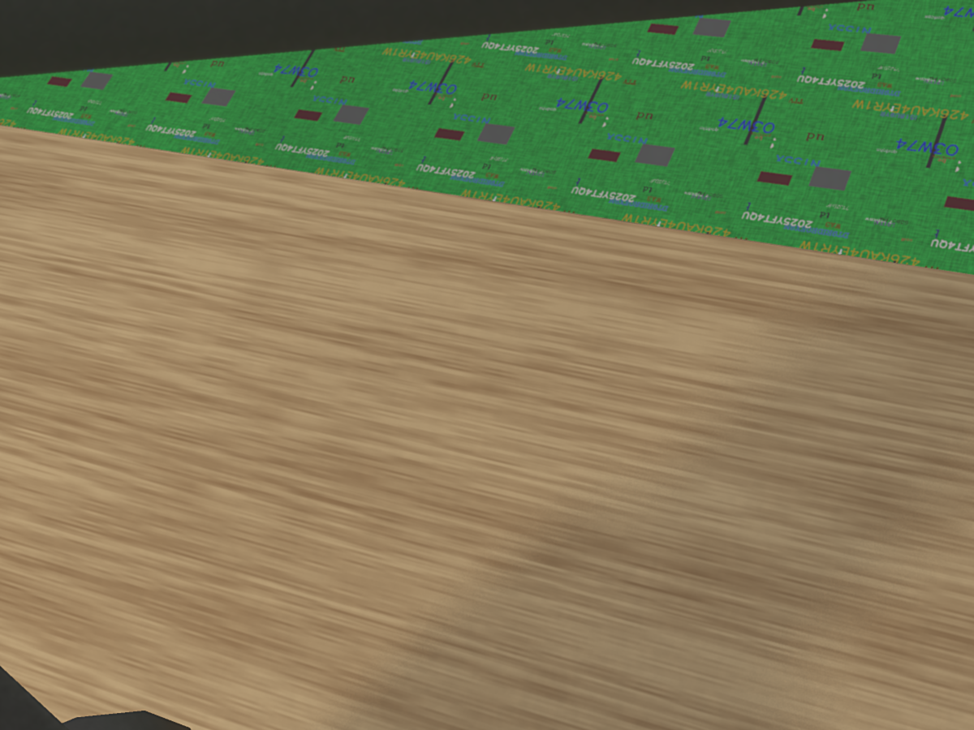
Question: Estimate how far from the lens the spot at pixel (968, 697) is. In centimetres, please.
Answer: around 51.2 cm

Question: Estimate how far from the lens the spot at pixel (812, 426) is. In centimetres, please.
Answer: around 58.4 cm

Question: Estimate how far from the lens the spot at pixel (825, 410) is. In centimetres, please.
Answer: around 58.7 cm

